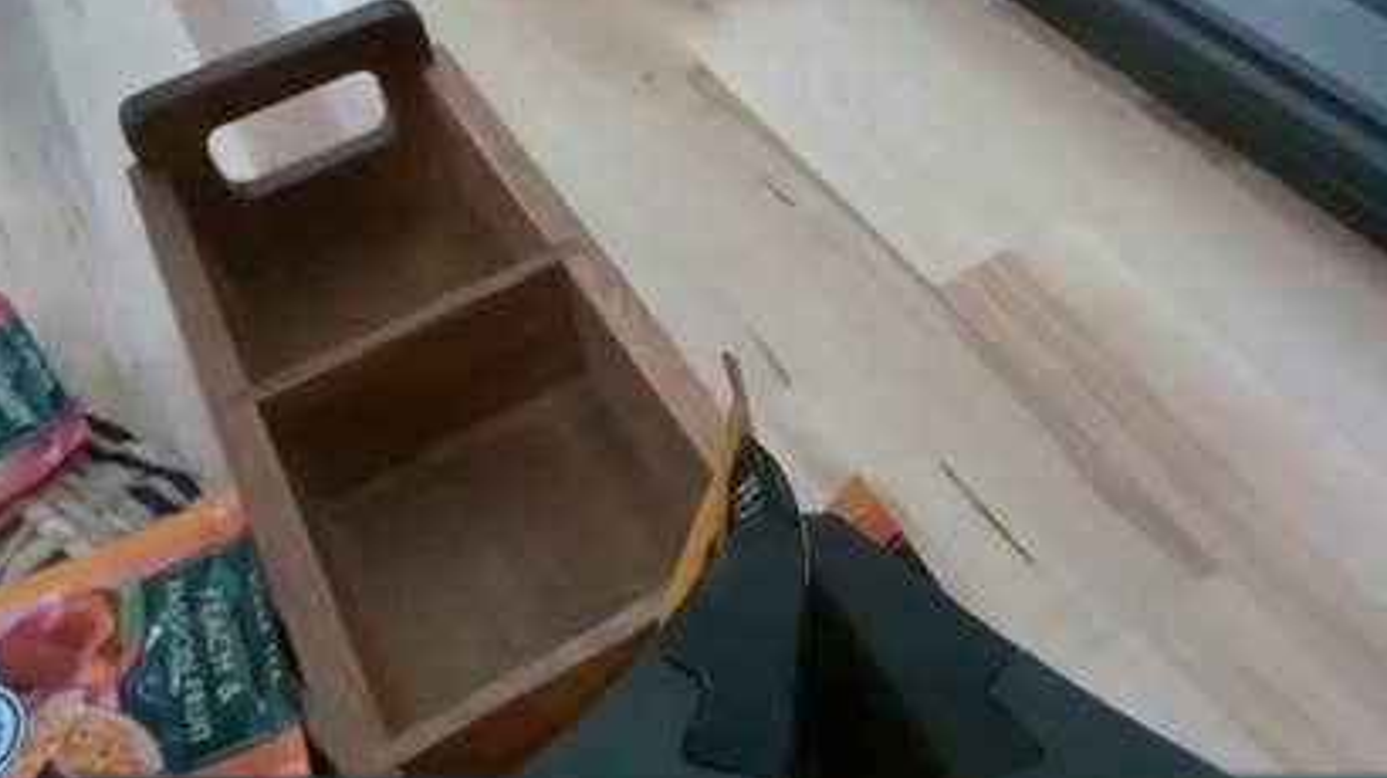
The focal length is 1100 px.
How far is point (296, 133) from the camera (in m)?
0.330
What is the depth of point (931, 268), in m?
0.273
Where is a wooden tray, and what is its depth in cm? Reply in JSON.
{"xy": [465, 410], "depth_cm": 23.3}
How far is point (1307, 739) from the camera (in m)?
0.195
